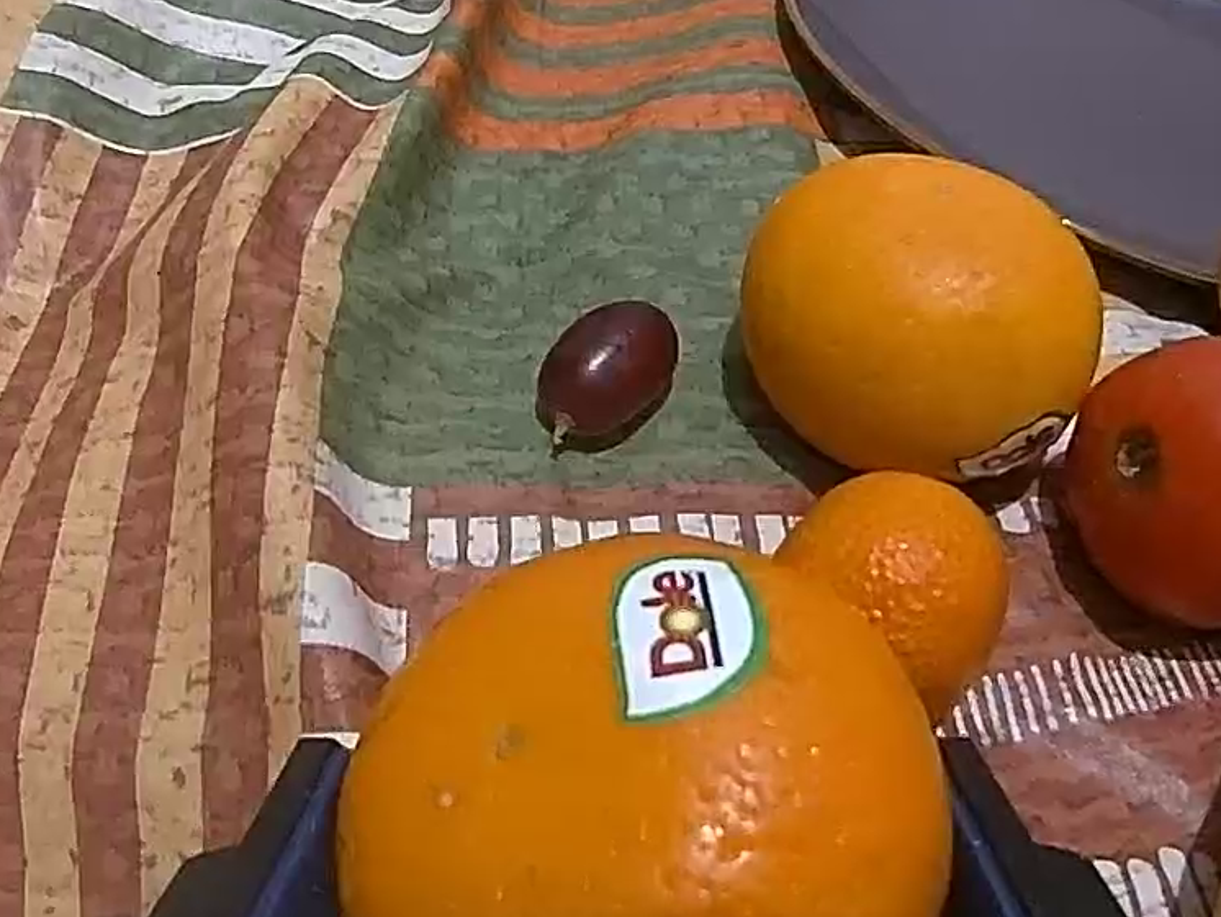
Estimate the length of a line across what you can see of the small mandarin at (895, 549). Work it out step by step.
Real size ≈ 3.2 cm
Opposite edges: (834, 488), (994, 650)
Size in the image = √((994 − 834)² + (650 − 488)²) = 228 px
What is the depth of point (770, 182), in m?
0.216
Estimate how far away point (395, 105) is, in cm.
20.2
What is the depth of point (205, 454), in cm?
14.3
